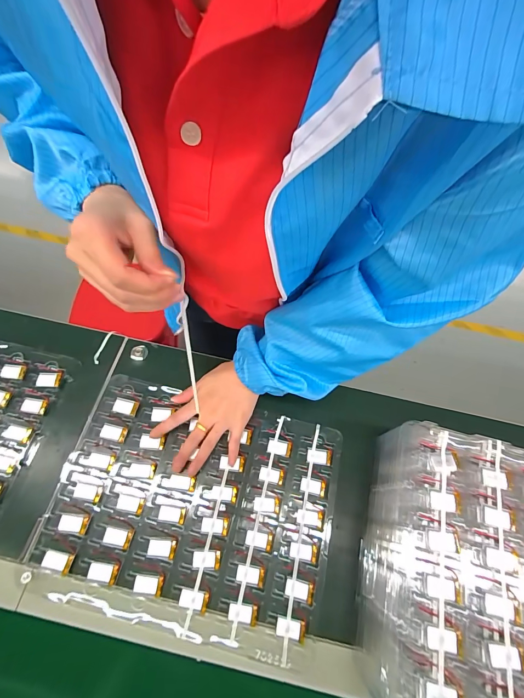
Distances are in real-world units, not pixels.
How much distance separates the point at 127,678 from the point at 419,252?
1.184 m

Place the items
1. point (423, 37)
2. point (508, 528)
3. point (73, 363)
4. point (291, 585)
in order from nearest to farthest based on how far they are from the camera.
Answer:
1. point (423, 37)
2. point (508, 528)
3. point (291, 585)
4. point (73, 363)

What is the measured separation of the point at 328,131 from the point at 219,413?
0.348 m

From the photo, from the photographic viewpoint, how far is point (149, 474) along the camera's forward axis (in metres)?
0.408

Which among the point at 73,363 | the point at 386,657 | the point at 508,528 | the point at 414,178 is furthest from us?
the point at 73,363

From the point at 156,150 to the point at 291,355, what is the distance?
0.230 m

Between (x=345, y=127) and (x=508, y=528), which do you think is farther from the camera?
(x=508, y=528)

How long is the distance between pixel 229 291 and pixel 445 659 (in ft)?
1.200

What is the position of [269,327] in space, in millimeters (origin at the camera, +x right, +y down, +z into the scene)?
(9, -24, 372)

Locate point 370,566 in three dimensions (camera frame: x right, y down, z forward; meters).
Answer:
(0.121, 0.243, 0.360)

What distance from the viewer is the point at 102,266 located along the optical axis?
226 millimetres

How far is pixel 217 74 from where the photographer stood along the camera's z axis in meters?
0.157

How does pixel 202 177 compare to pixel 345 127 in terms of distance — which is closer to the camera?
pixel 345 127

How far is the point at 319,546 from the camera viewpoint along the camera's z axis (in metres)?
0.381

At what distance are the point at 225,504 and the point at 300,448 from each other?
118 mm

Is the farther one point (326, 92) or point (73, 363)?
point (73, 363)

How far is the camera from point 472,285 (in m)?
0.260

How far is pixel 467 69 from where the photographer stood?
0.119 meters

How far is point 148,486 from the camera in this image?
399 mm

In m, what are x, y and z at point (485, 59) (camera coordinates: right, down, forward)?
(0.081, -0.105, 0.117)

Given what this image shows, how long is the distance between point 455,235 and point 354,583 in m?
0.390

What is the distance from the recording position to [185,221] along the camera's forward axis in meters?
0.226

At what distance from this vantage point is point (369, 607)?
33.8cm
